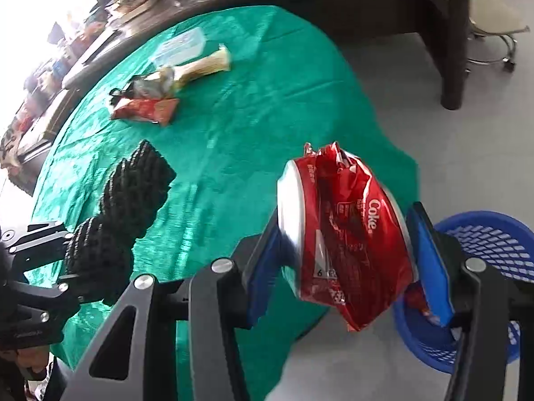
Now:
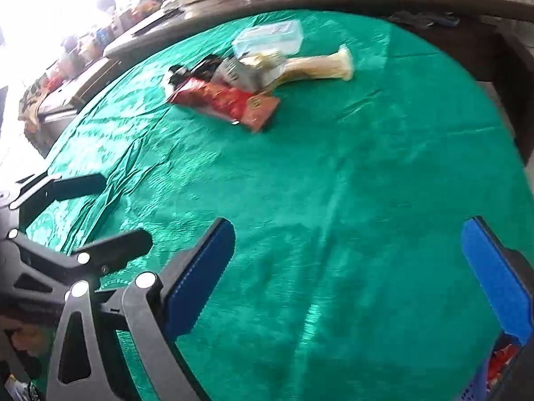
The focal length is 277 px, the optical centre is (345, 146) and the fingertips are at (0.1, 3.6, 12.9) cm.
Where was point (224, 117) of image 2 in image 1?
[148, 120]
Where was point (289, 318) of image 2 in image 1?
[175, 238]
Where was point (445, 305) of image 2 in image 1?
[262, 221]
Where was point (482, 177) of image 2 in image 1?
[305, 126]
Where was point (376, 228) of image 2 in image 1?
[224, 175]
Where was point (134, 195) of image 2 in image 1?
[99, 189]
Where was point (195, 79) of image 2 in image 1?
[124, 98]
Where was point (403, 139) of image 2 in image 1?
[253, 109]
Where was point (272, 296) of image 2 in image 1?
[168, 228]
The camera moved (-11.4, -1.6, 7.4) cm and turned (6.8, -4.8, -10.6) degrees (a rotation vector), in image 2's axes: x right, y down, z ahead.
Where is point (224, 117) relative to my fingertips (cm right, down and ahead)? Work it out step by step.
Same point in image 1: (148, 120)
Lens distortion: too large to triangulate
Depth by eye: about 24.8 cm
Right of the camera: about -11.7 cm
Down from the camera: about -2.8 cm
From the fingertips = (right, down, depth) - fingertips = (-11.7, -2.8, 24.8) - (0.1, 3.6, 12.9) = (-11.8, -6.4, 11.9) cm
If I closed now, would that point be between the fingertips? no
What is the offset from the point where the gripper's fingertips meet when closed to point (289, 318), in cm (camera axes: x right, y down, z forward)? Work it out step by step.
Same point in image 1: (175, 238)
Lens distortion: too large to triangulate
Depth by eye: about 12.7 cm
Right of the camera: about -3.0 cm
Down from the camera: about 9.3 cm
From the fingertips = (right, down, depth) - fingertips = (-3.0, 9.3, 12.7) - (0.1, 3.6, 12.9) = (-3.1, 5.7, -0.2) cm
If I closed now, would that point be between the fingertips? no
